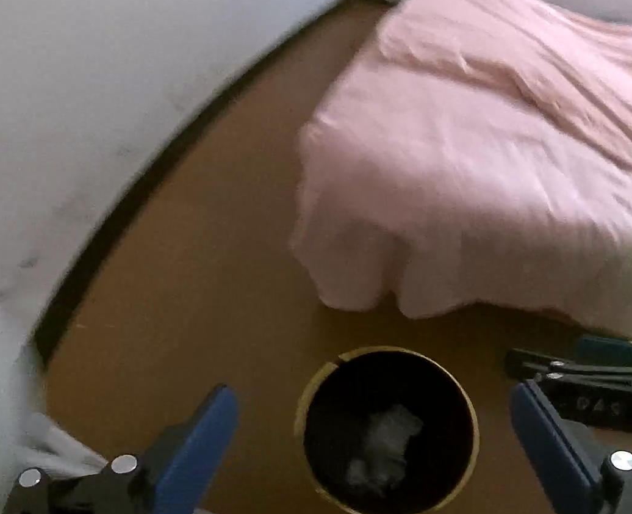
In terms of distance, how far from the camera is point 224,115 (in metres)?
1.255

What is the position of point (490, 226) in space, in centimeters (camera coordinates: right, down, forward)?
(21.2, -4.1, 42.6)

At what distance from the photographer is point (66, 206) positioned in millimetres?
721

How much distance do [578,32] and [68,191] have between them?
6.694 feet

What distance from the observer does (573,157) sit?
0.548 m

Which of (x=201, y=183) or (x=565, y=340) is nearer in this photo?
(x=565, y=340)

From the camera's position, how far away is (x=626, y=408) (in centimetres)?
10.5

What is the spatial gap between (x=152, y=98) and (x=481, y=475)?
1.187 m

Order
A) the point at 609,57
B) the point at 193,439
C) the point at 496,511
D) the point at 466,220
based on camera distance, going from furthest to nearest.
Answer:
the point at 609,57, the point at 496,511, the point at 466,220, the point at 193,439

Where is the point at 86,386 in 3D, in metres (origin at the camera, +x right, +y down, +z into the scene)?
(-0.520, 0.267, 0.686)

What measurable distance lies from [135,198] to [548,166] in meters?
0.981

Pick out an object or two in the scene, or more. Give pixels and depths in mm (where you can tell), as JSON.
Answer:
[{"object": "pink cover", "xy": [521, 150], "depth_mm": 532}, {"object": "round black trash bin", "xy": [308, 400], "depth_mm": 458}, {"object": "white wall", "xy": [33, 101]}]

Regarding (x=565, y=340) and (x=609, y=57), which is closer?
(x=565, y=340)

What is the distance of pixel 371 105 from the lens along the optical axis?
1.828 ft

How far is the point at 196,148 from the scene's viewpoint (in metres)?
1.142

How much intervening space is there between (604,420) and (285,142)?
1.151 metres

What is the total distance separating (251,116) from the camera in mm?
1248

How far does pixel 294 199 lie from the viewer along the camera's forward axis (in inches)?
39.52
